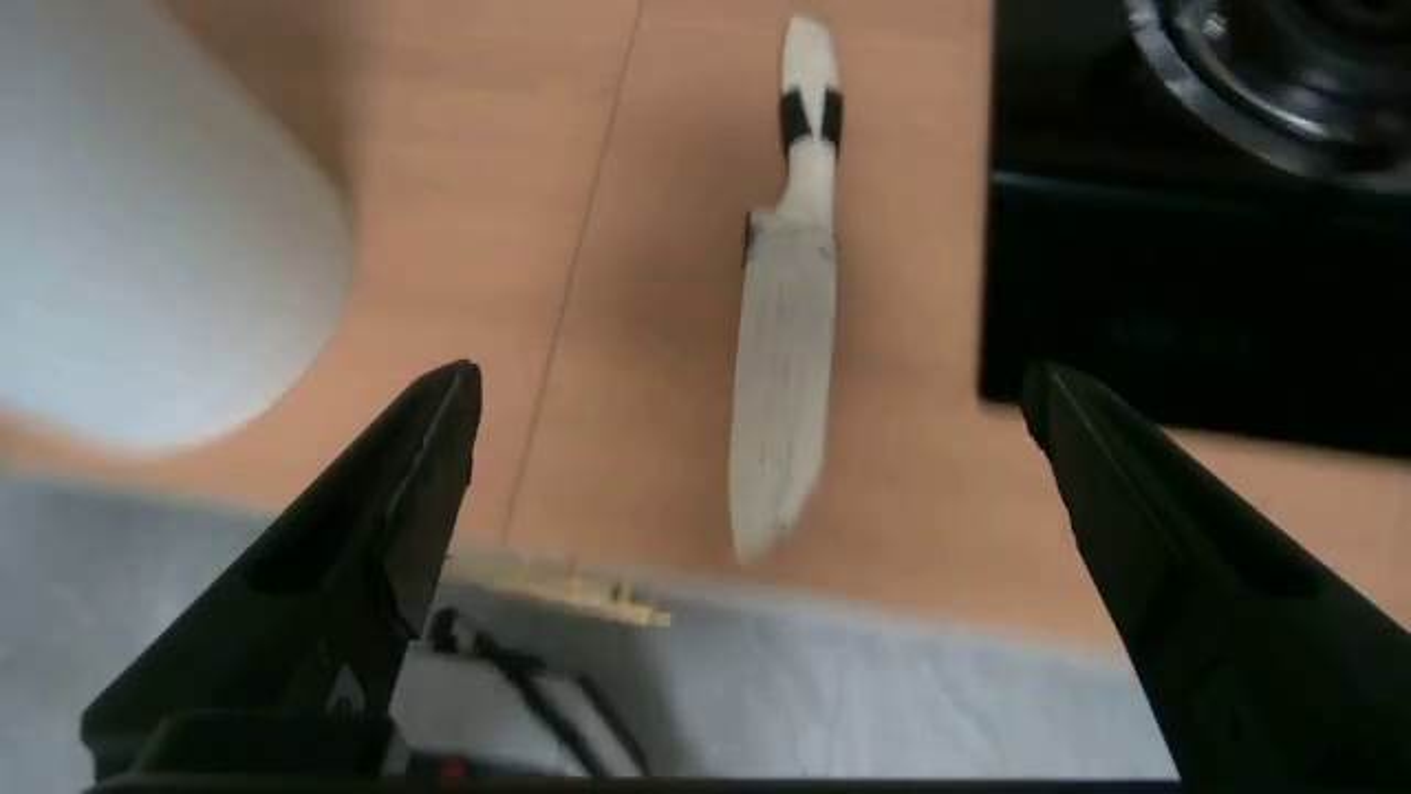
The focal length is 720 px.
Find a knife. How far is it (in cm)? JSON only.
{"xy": [790, 252], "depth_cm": 34.0}
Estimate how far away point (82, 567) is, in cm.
113.7
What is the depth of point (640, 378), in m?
0.326
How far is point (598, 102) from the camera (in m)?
0.383
